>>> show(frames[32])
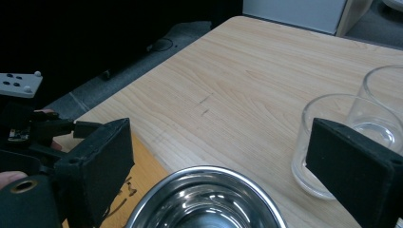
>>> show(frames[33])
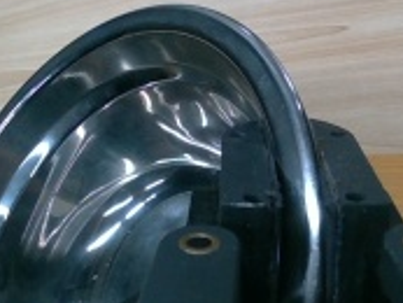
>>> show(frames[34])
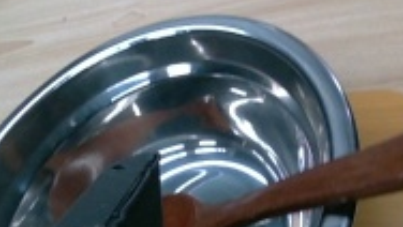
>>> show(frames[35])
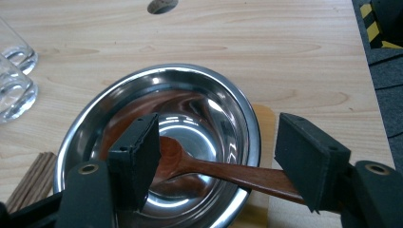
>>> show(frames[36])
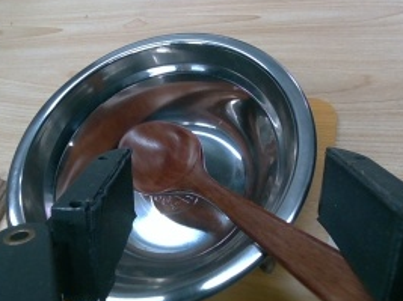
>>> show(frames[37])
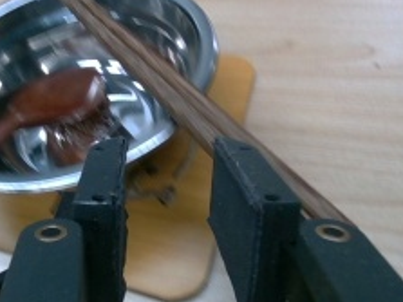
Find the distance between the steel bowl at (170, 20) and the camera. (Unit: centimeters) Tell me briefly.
It's 19.1 cm away.
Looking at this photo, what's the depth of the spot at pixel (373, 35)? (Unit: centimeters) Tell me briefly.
Roughly 23.8 cm.
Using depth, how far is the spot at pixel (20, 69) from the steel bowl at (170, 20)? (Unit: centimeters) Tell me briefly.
That's roughly 8.7 cm.
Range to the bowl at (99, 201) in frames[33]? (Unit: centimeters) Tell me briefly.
About 18.4 cm from the camera.
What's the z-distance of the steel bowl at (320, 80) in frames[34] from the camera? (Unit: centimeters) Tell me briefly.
Approximately 12.6 cm.
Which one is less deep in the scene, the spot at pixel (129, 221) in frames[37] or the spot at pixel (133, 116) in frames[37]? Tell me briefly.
the spot at pixel (129, 221) in frames[37]
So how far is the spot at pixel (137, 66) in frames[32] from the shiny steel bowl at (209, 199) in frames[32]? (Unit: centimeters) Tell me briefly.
About 151.9 cm apart.
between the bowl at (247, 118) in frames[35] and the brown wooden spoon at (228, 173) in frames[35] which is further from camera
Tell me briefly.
The bowl, it's more distant.
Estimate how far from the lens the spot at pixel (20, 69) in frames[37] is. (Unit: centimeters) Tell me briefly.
That's 20.4 cm.
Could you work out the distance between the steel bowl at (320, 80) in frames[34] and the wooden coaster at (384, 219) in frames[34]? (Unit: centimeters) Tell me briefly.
Around 5.4 cm.
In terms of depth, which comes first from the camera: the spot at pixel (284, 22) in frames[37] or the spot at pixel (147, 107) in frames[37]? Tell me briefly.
It looks like the spot at pixel (147, 107) in frames[37] is nearer.
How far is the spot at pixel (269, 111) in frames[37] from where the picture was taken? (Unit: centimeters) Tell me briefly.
That's 20.8 cm.
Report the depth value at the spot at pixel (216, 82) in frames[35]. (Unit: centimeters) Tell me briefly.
Around 15.2 cm.
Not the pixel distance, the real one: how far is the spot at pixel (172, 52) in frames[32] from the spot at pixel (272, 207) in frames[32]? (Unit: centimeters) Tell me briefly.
Roughly 159.4 cm in a straight line.
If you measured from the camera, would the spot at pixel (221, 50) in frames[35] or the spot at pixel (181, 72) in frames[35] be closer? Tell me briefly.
The spot at pixel (181, 72) in frames[35], it seems.
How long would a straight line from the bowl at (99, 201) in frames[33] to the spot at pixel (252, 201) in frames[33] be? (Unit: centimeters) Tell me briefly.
Somewhere around 11.3 cm.
